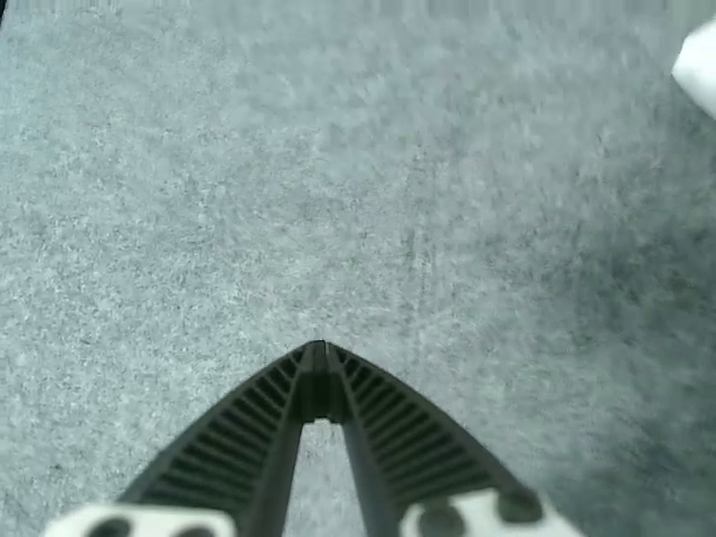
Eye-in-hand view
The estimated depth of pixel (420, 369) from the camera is 255 mm.
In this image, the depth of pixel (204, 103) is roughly 328 mm.
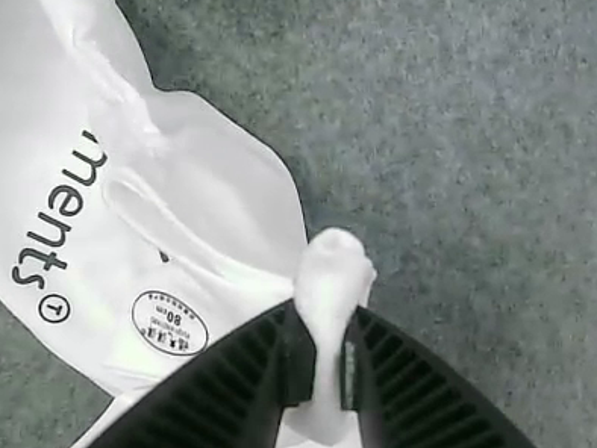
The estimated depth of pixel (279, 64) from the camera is 319 mm.
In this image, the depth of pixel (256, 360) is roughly 116 mm.
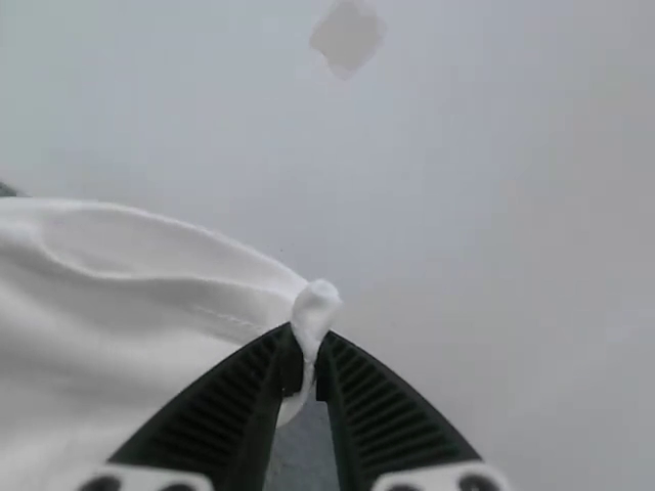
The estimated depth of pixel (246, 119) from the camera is 490 mm.
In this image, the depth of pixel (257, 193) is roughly 533 mm.
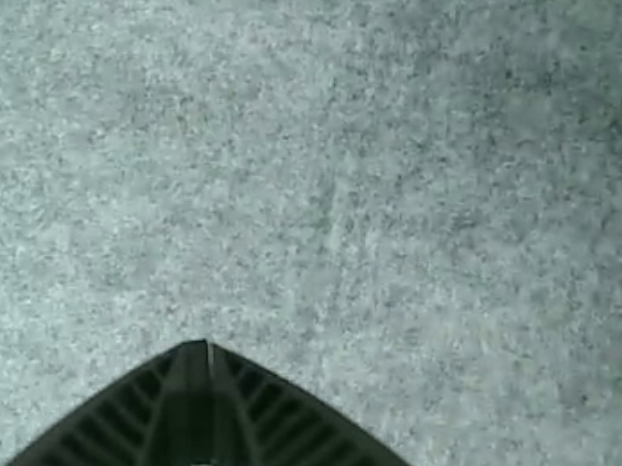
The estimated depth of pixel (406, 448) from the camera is 257 mm.
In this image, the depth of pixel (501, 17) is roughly 245 mm.
